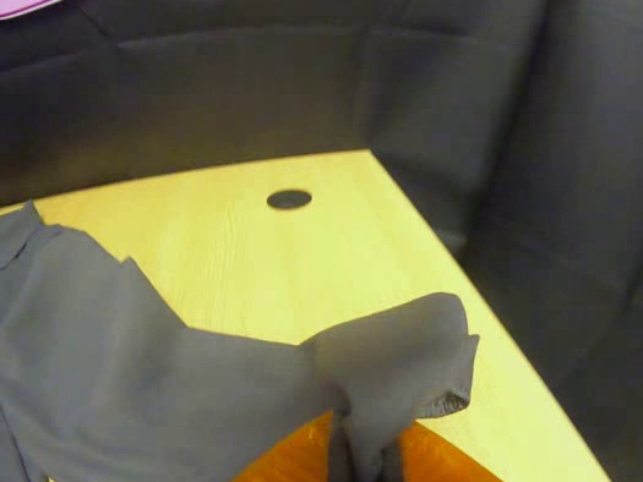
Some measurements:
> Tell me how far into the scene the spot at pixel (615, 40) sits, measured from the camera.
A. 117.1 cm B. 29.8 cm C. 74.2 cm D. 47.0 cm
B
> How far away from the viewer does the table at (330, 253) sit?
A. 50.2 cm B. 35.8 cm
B
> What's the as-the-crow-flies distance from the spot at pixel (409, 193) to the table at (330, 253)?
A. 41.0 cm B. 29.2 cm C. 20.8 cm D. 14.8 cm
B
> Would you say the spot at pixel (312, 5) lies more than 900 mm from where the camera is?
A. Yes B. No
B
